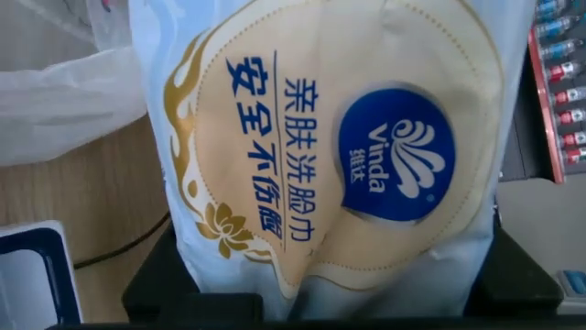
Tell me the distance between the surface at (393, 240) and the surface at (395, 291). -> 0.6 inches
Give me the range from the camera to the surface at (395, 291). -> 2.8 inches
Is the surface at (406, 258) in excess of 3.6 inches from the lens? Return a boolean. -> false
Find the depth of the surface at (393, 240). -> 2.5 inches
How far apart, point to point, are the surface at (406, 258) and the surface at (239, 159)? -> 1.7 inches
